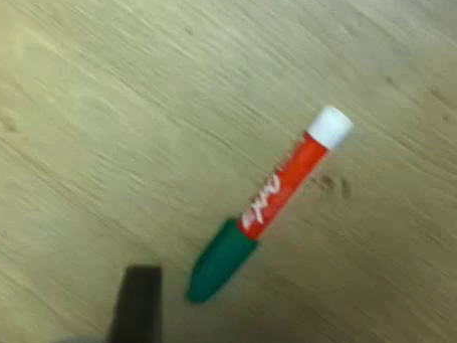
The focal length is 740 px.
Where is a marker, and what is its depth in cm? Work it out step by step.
Position in the image: (233, 244)
Opposite edges: (187, 299), (340, 111)
Apparent span = √((340 − 187)² + (299 − 111)²) = 242 px
Actual span ≈ 13.1 cm
Depth = focal length × actual span / apparent span = 740 × 13.1 / 242 = 40.1 cm
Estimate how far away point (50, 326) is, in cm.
43.3
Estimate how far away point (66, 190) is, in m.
0.407
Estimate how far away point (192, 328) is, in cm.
42.1
